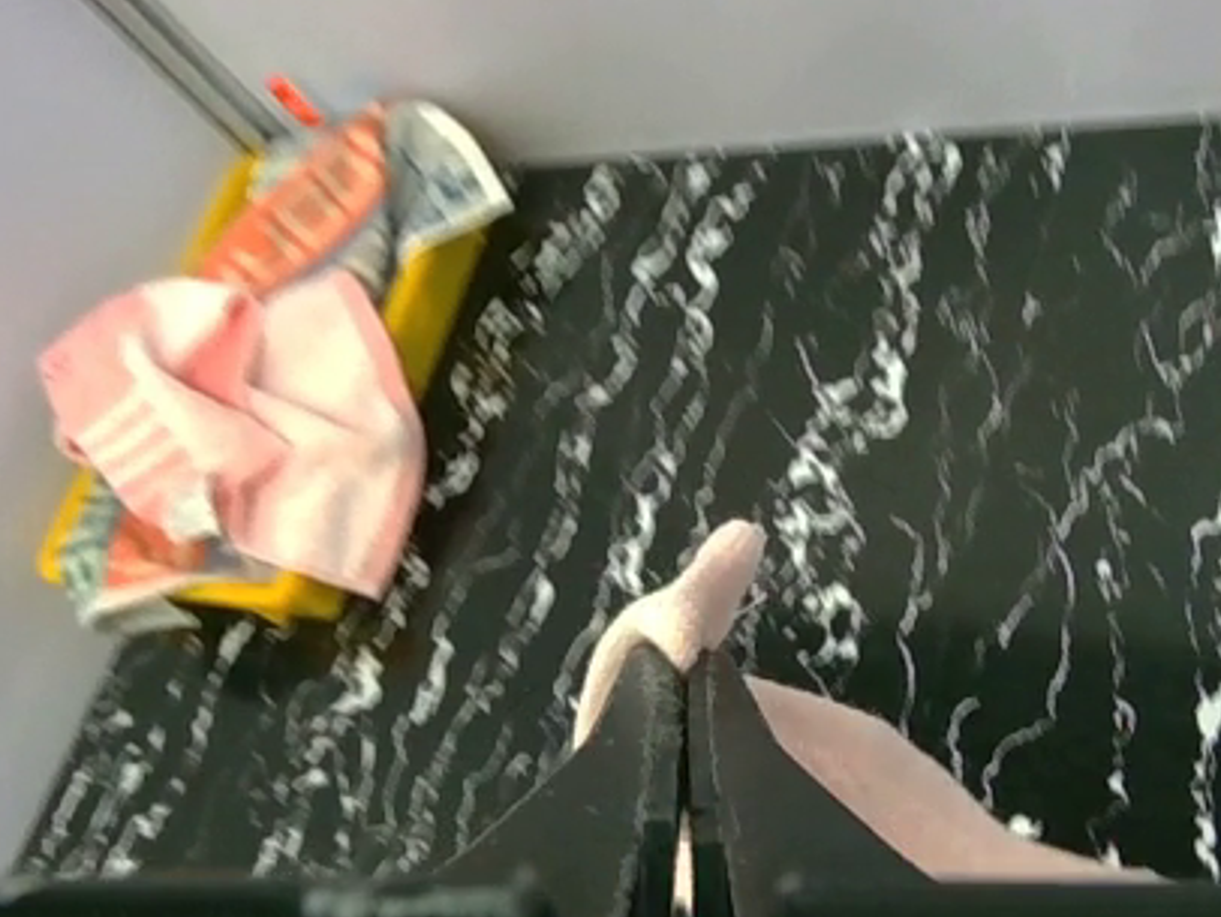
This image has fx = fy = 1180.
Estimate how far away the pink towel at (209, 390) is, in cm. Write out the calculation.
Real span ≈ 25.6 cm
Endpoints: (54, 344), (423, 455)
Apparent span = √((423 - 54)² + (455 - 344)²) = 385 px
Depth = focal length · real span / apparent span = 1180 · 25.6 / 385 = 78.5 cm
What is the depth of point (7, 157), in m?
0.787
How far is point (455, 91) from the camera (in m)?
0.839
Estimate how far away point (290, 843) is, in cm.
69.5
